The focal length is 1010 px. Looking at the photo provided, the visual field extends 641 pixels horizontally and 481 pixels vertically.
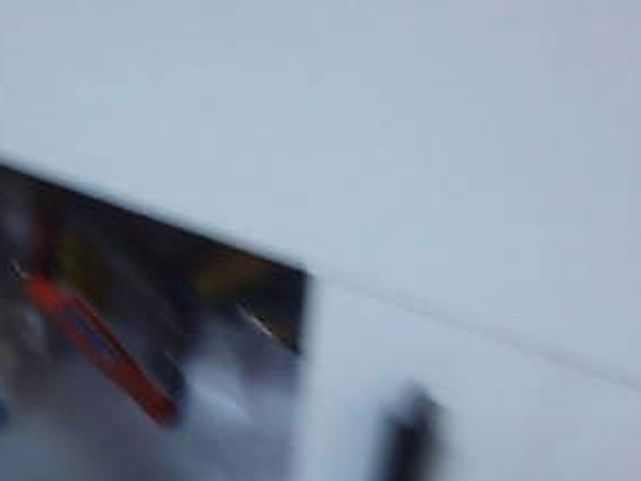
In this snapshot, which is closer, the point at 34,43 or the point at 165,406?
the point at 34,43

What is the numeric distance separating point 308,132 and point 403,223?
32 millimetres

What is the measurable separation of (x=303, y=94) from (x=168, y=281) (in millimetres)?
555

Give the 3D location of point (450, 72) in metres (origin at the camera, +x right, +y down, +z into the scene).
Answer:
(0.028, -0.036, 0.231)

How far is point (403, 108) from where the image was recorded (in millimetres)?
240

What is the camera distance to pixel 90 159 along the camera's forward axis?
29.2cm

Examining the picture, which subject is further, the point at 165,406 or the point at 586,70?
the point at 165,406

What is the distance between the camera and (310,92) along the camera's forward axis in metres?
0.248

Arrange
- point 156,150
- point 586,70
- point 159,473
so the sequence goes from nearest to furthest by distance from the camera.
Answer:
point 586,70
point 156,150
point 159,473

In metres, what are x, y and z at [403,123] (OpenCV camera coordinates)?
(0.019, -0.026, 0.242)

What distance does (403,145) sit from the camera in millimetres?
245

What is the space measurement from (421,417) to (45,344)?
20.79 inches

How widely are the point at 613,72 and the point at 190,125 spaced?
4.16 inches

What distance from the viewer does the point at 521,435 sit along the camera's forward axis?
0.272 meters

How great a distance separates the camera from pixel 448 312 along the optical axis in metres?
0.263

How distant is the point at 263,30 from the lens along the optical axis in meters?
0.246

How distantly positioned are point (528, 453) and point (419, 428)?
0.094 ft

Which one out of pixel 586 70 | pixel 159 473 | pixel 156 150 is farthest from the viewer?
pixel 159 473

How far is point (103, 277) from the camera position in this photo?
2.373 ft

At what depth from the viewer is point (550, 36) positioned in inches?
8.60

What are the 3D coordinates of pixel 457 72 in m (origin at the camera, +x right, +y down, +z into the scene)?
(0.029, -0.036, 0.231)

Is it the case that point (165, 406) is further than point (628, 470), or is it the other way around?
point (165, 406)

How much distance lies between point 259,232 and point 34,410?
0.513m
